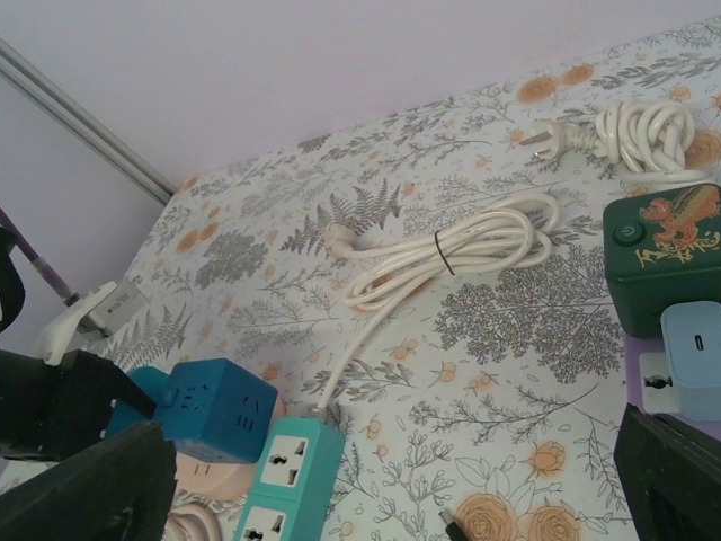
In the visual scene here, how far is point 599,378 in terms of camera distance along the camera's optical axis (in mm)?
288

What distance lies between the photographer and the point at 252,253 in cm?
58.8

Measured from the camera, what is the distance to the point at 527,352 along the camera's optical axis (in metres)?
0.324

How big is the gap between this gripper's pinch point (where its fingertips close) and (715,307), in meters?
0.190

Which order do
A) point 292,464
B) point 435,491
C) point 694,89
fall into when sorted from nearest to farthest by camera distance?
point 435,491 → point 292,464 → point 694,89

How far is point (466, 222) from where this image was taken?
0.366m

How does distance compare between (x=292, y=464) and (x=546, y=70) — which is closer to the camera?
(x=292, y=464)

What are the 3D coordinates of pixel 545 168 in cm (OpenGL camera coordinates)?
(16.2, 8.9, -41.1)

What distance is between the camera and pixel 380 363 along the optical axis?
38.8 centimetres

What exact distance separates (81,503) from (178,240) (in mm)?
680

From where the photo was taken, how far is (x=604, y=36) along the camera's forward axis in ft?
1.470

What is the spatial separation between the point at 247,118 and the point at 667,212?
57.7 centimetres

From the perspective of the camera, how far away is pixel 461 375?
0.341 m

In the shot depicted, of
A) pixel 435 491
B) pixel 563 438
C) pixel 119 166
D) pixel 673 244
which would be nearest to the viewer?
pixel 673 244

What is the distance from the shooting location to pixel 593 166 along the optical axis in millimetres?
385

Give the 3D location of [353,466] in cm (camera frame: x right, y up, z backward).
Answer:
(-0.5, -14.1, -34.8)

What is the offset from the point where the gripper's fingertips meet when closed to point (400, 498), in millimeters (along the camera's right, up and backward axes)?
(18, -116, -221)

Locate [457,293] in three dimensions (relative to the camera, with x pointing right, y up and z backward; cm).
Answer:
(7.9, -1.9, -38.6)

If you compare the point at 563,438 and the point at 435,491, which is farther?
the point at 435,491

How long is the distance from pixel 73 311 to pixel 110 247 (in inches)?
19.11

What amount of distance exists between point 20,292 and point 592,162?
426mm

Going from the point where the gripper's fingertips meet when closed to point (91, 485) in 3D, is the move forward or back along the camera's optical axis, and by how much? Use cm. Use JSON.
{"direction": "back", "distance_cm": 1.9}

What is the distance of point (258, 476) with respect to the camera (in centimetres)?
35.1

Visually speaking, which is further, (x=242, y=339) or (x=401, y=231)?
(x=242, y=339)

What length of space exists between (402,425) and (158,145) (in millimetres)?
642

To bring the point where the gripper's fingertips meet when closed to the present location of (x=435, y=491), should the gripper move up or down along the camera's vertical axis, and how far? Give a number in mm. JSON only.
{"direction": "down", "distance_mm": 107}

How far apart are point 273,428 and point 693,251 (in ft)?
0.976
